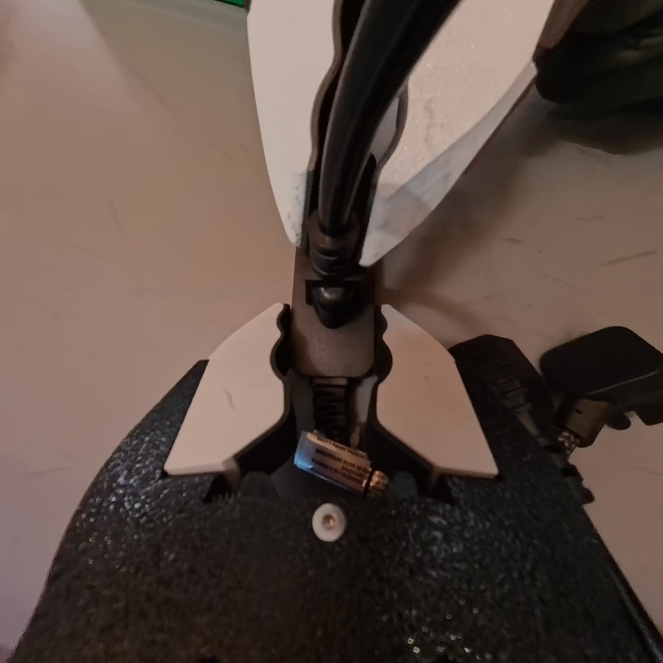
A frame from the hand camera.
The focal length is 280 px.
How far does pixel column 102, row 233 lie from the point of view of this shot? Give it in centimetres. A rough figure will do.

17cm

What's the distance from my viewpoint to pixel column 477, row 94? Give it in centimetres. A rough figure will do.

6cm

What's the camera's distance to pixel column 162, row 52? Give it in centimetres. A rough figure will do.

20cm

